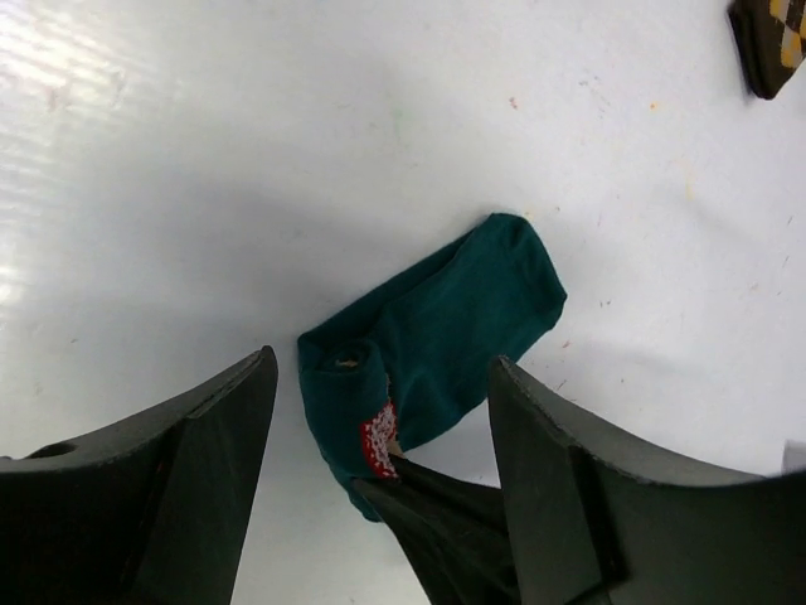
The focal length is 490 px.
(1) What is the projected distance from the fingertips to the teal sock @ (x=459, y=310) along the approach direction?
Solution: 79 millimetres forward.
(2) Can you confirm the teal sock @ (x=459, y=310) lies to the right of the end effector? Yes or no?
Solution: Yes.
